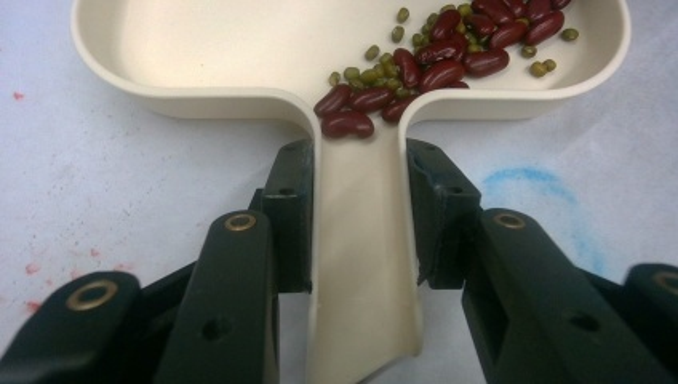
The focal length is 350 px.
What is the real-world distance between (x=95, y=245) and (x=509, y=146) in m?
0.138

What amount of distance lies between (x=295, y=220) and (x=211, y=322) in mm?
30

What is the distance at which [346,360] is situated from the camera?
90mm

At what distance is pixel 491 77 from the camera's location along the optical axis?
0.409ft

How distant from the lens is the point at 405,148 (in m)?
0.096

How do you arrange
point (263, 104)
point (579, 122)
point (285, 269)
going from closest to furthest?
1. point (285, 269)
2. point (263, 104)
3. point (579, 122)

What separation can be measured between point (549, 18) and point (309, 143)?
10.2 cm

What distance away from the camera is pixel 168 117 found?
11.8cm

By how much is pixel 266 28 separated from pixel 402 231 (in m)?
0.085

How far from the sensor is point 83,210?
110mm

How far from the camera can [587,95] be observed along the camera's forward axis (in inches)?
4.83

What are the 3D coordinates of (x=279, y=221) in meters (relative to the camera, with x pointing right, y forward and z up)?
(-0.013, 0.075, -0.007)

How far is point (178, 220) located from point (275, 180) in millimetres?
49

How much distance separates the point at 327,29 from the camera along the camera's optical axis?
0.122 metres

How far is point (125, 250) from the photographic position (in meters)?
0.107

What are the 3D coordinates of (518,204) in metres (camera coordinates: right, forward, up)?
(0.059, 0.112, -0.004)

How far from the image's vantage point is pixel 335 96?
10.8 centimetres

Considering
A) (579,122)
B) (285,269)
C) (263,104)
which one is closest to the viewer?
(285,269)

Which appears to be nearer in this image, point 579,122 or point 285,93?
point 285,93

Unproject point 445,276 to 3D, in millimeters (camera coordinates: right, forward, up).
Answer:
(25, 80, -20)

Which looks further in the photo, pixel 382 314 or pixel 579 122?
pixel 579 122

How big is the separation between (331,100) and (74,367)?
0.288 ft

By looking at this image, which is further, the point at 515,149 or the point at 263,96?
the point at 515,149
